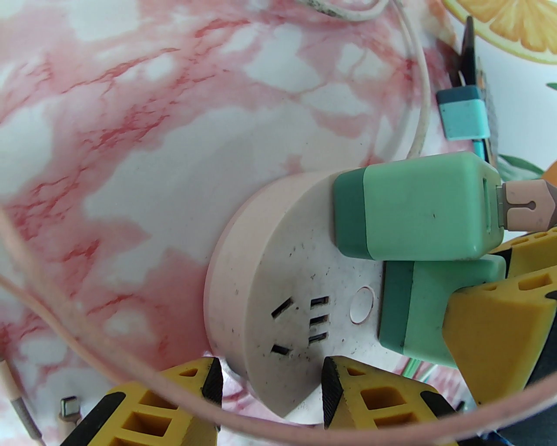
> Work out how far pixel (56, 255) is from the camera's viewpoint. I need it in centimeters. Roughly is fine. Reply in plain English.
From the viewpoint of this photo, pixel (56, 255) is 7 cm away.
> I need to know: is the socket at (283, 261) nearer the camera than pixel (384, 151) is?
yes
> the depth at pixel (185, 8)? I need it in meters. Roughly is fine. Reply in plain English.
In this image, the depth of pixel (185, 8) is roughly 0.09 m.
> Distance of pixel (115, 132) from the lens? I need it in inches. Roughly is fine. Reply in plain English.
The range from the camera to pixel (115, 132) is 3 in.
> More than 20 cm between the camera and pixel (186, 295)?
no
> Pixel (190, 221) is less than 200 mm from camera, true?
yes
